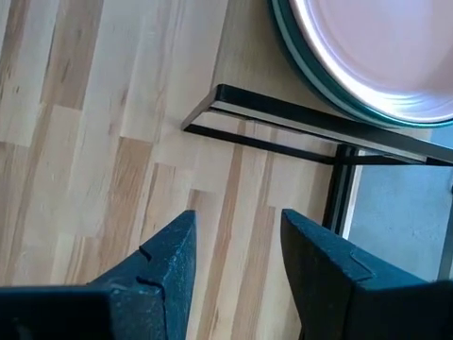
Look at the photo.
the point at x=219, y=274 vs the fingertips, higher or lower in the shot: lower
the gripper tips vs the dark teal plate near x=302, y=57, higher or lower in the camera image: lower
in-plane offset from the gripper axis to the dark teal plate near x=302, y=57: right: 4 centimetres and up: 6 centimetres
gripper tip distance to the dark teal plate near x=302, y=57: 13 centimetres
